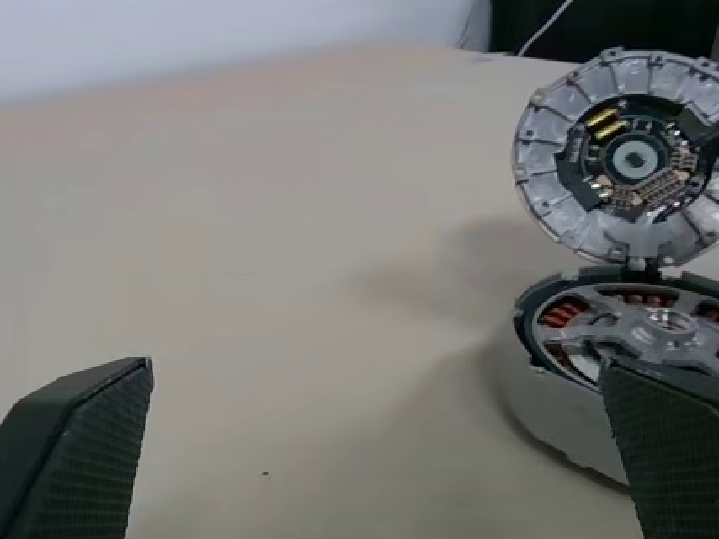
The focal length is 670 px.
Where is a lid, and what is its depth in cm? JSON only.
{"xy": [615, 182], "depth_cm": 24.1}
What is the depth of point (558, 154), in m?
0.242
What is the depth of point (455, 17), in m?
0.885
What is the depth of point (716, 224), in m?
0.231
